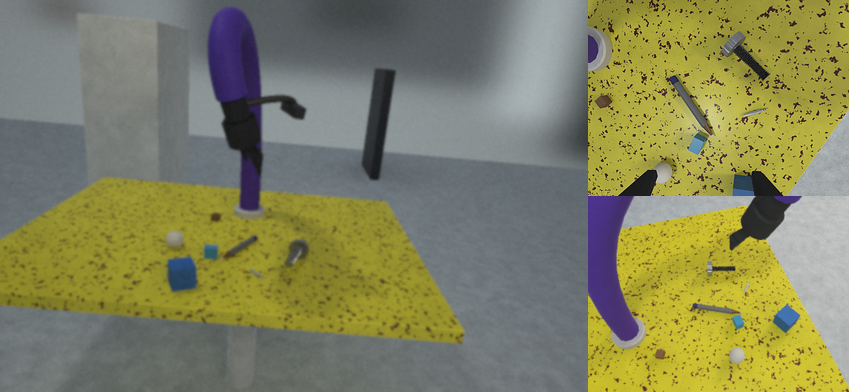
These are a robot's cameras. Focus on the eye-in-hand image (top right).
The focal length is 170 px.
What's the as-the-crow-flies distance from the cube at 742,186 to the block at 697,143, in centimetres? approx. 11.4 cm
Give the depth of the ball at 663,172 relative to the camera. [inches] approx. 13.4 in
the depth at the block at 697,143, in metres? approx. 0.333 m
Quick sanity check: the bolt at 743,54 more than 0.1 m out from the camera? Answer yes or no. yes
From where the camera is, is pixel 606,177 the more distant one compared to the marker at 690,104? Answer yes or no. yes
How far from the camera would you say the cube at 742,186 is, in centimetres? approx. 31.6 cm
